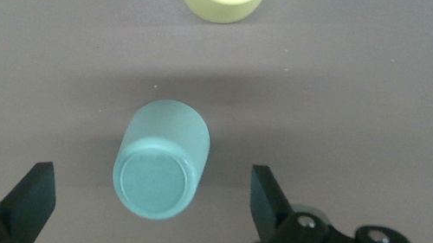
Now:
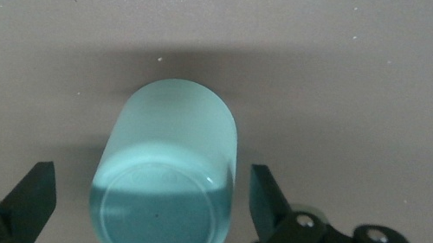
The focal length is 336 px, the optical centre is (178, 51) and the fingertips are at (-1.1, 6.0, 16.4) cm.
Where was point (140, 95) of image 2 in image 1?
[143, 110]
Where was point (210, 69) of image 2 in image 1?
[190, 92]
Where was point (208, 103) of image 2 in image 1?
[188, 115]
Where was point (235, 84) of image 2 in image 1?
[207, 101]
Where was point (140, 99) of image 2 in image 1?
[143, 112]
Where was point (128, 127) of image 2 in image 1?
[135, 129]
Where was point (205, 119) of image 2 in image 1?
[184, 125]
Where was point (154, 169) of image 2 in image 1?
[151, 153]
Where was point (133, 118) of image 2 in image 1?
[138, 124]
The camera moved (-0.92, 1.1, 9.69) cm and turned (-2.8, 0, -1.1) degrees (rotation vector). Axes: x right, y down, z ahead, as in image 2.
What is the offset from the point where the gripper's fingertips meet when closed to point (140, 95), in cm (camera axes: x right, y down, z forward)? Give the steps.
Match in image 1: (143, 110)
Lens distortion: small
With the camera's turn undone = (143, 110) rotated by (2.8, 0, 1.1) degrees = (142, 93)
Disparity in x = 142 - 140 = 2 px, too small to triangulate
Depth by eye ≈ 19.1 cm
Right of the camera = (x - centre x) × depth / focal length = (140 - 178) × 19.1 / 336 = -2.2 cm
Down from the camera = (y - centre y) × depth / focal length = (95 - 51) × 19.1 / 336 = 2.5 cm
Offset = (right, down, depth) - fingertips = (-2.2, 2.5, 19.1) - (-1.1, 6.0, 16.4) = (-1.1, -3.5, 2.7) cm
Between the fingers? no
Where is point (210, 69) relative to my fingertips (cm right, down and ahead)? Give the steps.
Match in image 1: (190, 92)
Lens distortion: small
With the camera's turn undone = (190, 92) rotated by (2.8, 0, 1.1) degrees = (189, 76)
Disparity in x = 189 - 210 = -21 px
Pixels from centre = 189 - 178 = 11 px
Depth = (focal length × move right - pixels from centre × move ahead) / disparity = (336 × (-0.92) - 11 × 9.69) / (-21) = (-309.12 - 106.59) / (-21) = -415.71 / (-21) = 19.8 cm
Right of the camera = (x - centre x) × depth / focal length = (210 - 178) × 19.8 / 336 = 1.9 cm
Down from the camera = (y - centre y) × depth / focal length = (69 - 51) × 19.8 / 336 = 1.1 cm
Offset = (right, down, depth) - fingertips = (1.9, 1.1, 19.8) - (-1.1, 6.0, 16.4) = (3.0, -4.9, 3.4) cm
Between the fingers? no
